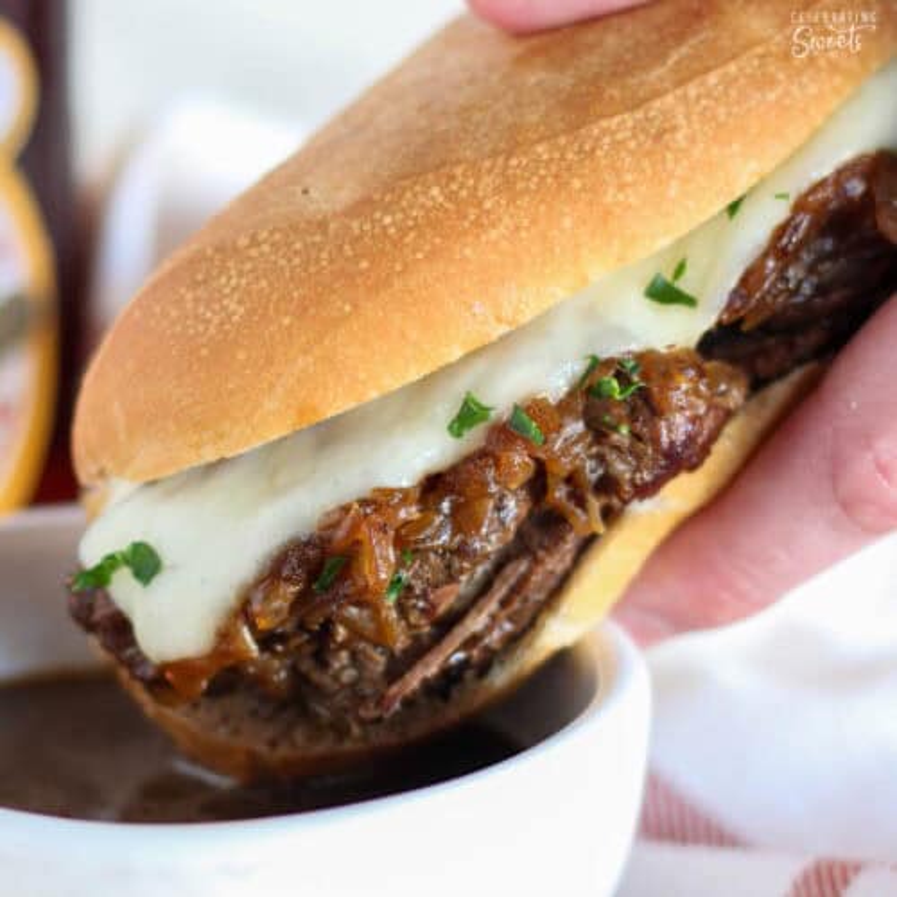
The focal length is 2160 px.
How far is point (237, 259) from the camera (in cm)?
26.5
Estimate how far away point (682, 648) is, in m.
0.353
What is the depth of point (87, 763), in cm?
29.7
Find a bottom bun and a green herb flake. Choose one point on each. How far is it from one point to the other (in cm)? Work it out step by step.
Bottom bun: pixel (562, 623), depth: about 27.8 cm
Green herb flake: pixel (119, 560), depth: about 26.7 cm
Offset across the image: about 5.6 cm
Depth offset = 27.8 - 26.7 = 1.1 cm
Total distance = sqrt(offset across the image^2 + depth offset^2) = sqrt(5.6^2 + 1.1^2) = 5.7 cm
